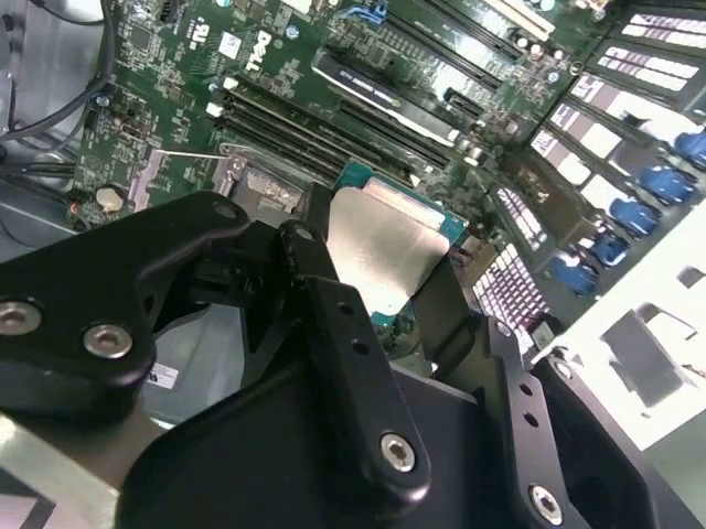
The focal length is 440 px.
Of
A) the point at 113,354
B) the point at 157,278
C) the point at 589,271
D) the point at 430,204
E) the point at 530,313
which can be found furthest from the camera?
the point at 530,313

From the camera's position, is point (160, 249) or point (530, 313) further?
point (530, 313)

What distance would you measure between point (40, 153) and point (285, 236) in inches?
13.17

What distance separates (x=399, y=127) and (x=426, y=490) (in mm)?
280

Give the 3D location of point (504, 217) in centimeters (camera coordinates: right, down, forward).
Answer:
(10.6, -3.1, 30.1)

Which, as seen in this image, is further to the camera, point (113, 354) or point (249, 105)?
point (249, 105)

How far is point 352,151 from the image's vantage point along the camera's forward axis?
1.047 feet

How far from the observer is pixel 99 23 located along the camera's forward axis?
27.9 cm

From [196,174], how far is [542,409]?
30.4cm

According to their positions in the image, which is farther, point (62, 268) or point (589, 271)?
point (589, 271)

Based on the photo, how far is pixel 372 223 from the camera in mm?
139

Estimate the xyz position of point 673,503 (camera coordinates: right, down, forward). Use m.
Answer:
(0.063, 0.047, 0.084)

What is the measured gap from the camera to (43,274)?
2.56 inches

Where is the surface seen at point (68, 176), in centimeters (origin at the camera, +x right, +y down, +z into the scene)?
(-22.4, -6.8, 34.2)

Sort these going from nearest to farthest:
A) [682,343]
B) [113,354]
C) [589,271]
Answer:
[113,354]
[589,271]
[682,343]

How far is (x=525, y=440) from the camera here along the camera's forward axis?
0.078m

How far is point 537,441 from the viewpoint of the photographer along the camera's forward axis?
80mm

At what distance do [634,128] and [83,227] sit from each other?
38.7 cm

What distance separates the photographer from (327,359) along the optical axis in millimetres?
73

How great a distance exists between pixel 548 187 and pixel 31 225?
0.377 metres

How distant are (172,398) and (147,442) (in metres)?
0.245

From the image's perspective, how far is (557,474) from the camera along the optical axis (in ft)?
0.244

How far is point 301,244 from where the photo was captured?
0.105 meters
